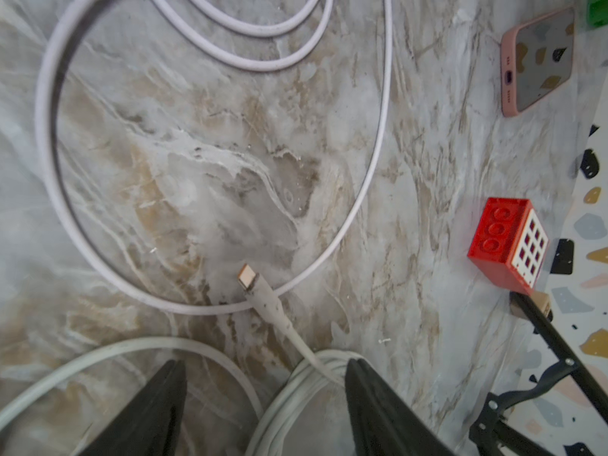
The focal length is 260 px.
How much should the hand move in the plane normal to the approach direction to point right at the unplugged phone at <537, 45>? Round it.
10 inches right / 5 inches up
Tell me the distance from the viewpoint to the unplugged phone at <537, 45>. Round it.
10 inches
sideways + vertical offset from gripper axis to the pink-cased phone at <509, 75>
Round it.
9 inches right / 4 inches up
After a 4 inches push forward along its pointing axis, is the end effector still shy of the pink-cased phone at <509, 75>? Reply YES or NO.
YES
